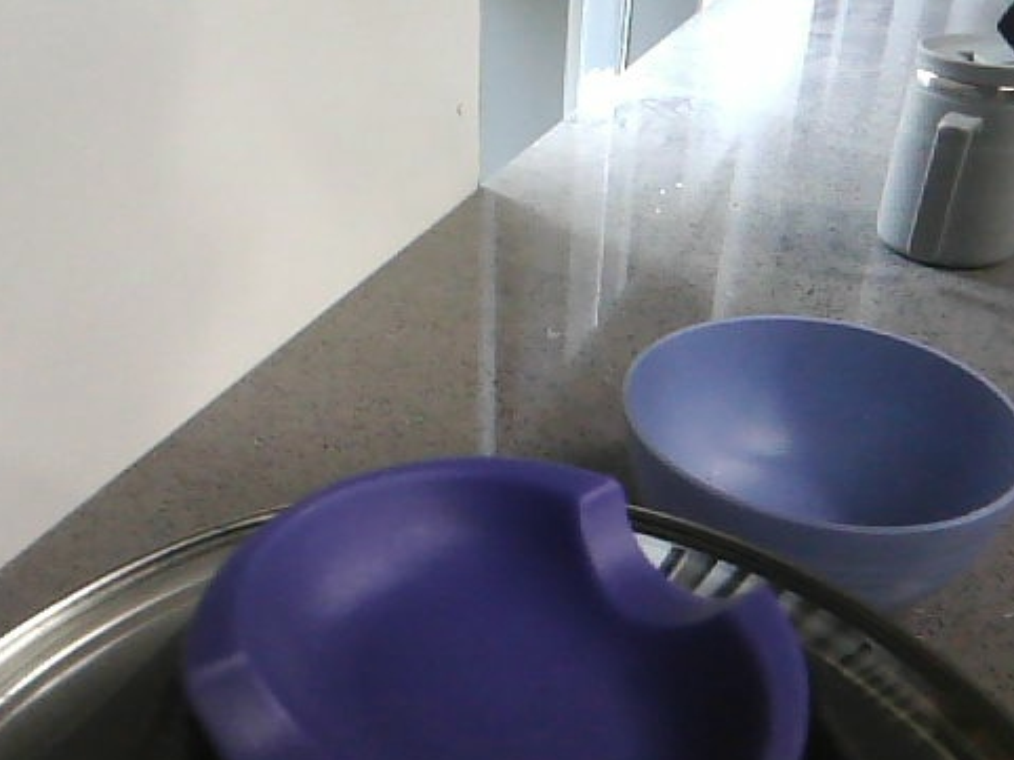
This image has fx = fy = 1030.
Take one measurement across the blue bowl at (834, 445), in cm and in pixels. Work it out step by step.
Actual size ≈ 14.8 cm
Opposite edges: (638, 358), (1004, 523)
Apparent size = √((1004 − 638)² + (523 − 358)²) = 401 px
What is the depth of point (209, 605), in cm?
10.7
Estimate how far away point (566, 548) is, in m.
0.121
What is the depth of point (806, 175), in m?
0.794
